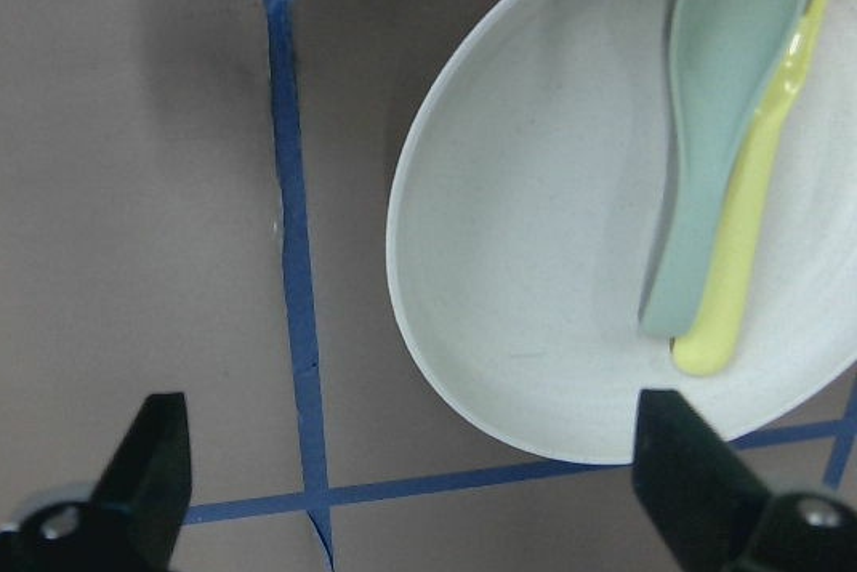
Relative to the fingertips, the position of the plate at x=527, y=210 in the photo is higher.
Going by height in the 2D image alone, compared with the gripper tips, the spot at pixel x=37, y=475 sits lower.
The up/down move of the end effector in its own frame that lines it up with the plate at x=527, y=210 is 2.1 cm up.
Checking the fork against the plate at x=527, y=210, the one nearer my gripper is the plate.
